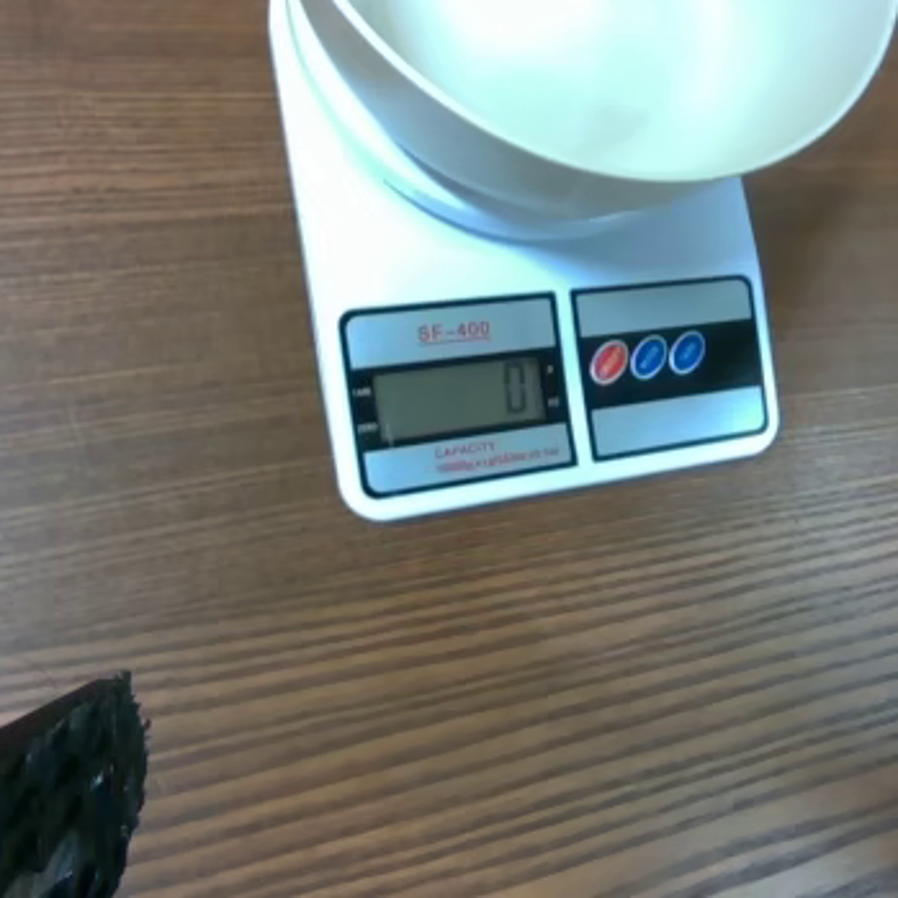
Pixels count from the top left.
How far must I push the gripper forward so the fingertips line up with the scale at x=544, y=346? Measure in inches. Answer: Approx. 7.0 inches
